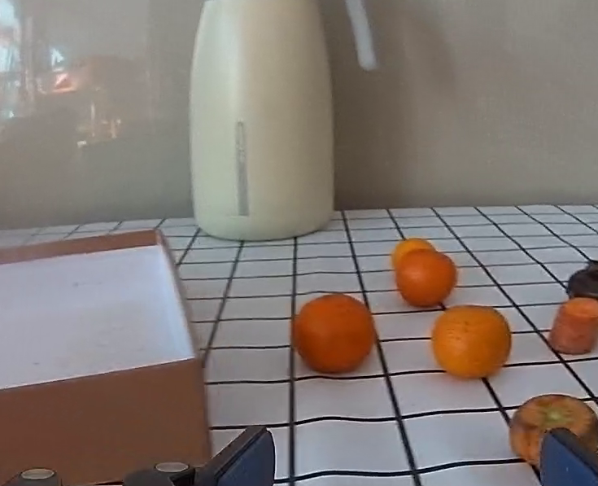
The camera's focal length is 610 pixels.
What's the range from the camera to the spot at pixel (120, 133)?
~66.6 centimetres.
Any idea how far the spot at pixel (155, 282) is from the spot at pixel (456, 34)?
~43.1 centimetres.
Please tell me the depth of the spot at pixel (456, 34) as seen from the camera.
~63.1 centimetres.
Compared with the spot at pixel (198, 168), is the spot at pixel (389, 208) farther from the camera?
Yep.
